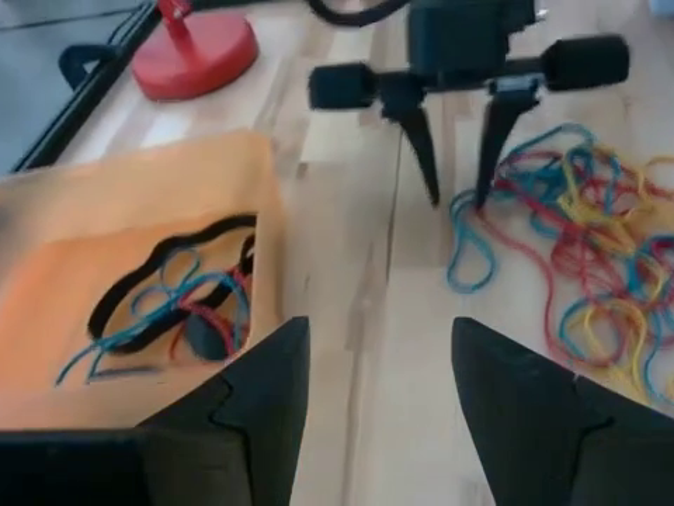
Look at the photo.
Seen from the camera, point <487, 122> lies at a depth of 0.279 m.
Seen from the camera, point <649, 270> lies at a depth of 0.264 m.
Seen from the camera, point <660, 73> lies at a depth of 0.373 m.
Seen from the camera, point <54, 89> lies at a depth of 2.493 m.
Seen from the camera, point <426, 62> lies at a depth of 0.250 m.
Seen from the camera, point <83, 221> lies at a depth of 0.379 m.
